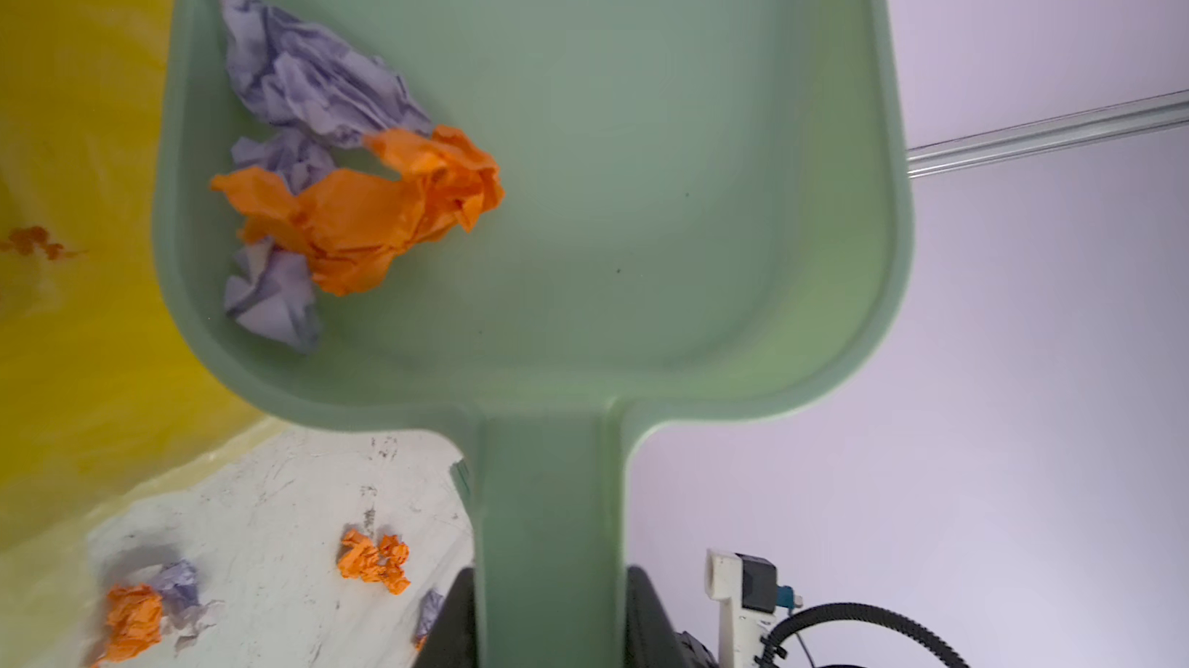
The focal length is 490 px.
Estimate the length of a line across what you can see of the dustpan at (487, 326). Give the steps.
Actual size ≈ 12.2 cm
Endpoints: (178, 326), (887, 326)
Apparent size = 887 - 178 = 709 px
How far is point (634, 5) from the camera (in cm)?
12.7
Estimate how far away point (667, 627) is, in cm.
7.7
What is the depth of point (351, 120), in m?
0.116
